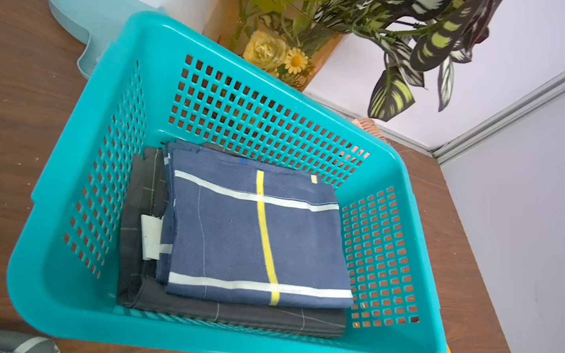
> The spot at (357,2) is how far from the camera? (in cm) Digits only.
27.6
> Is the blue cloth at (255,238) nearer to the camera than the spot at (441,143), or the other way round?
blue cloth at (255,238)
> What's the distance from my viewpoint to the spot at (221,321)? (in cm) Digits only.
22.1
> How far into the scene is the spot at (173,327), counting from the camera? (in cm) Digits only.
14.2
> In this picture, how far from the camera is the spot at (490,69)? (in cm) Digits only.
60.7
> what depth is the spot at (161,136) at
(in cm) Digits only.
30.8
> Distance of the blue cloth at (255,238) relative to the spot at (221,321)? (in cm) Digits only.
8.6
